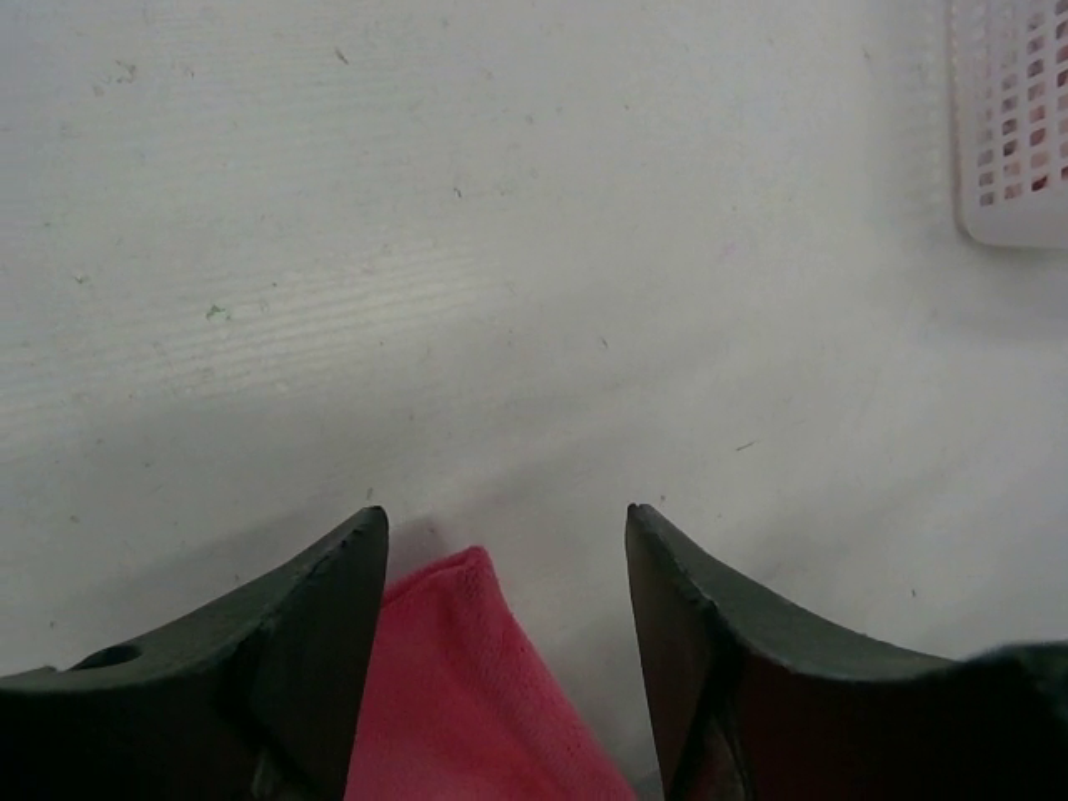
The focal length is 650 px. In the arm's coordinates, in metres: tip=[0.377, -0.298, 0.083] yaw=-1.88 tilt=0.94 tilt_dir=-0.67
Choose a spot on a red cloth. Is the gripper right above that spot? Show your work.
Red cloth: at (453, 685)
Spot straight below the gripper: (422, 482)
Gap right in the picture ≈ 0.007 m
Gap up in the picture ≈ -0.063 m
Picture right, in the arm's axes = (cos(yaw), sin(yaw)) = (cos(-1.88), sin(-1.88)) = (-0.304, -0.953)
Picture up, in the arm's axes = (-sin(yaw), cos(yaw)) = (0.953, -0.304)
Move = gap right · picture right + gap up · picture up = 0.007 · (-0.304, -0.953) + (-0.063) · (0.953, -0.304) = (-0.062, 0.012) m
New position = tip + move = (0.377, -0.298) + (-0.062, 0.012) = (0.315, -0.286) m
Length of the move = √((-0.062)² + 0.012²) = 0.063 m
Lined up (within 0.02 m)? 0.063 ≥ 0.02, so no
